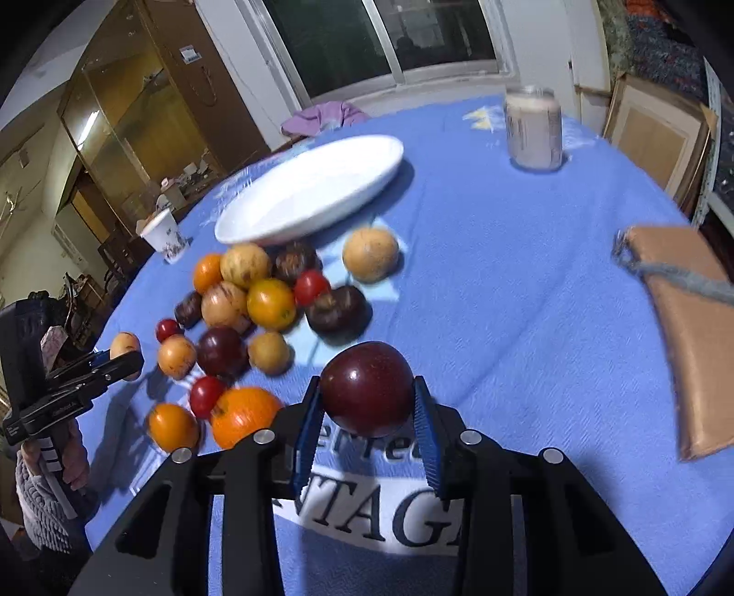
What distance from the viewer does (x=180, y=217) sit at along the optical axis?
1.147 meters

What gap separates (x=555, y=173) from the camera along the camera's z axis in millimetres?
225

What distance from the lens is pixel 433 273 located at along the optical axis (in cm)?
19.3

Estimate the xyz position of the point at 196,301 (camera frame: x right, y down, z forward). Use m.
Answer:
(-0.182, -0.012, 0.258)

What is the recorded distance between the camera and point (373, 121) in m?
0.512

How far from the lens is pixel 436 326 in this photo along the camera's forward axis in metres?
0.165

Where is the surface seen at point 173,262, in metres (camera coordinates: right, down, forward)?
(-0.354, -0.092, 0.418)

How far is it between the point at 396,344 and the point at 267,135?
164.2 cm

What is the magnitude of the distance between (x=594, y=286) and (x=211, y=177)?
1579mm

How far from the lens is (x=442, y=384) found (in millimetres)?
140

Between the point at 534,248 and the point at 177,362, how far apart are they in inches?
11.86

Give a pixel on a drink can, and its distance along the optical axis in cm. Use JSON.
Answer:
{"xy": [534, 128], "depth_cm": 19.8}

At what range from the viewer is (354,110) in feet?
3.100

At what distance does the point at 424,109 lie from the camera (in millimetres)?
481

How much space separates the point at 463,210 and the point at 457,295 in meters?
0.101

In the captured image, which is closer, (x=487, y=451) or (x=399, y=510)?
(x=487, y=451)

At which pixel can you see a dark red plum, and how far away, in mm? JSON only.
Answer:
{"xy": [367, 399], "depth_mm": 100}

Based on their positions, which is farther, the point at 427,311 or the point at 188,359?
the point at 188,359

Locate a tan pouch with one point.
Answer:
(688,330)

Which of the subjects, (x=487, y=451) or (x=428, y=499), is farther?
(x=428, y=499)
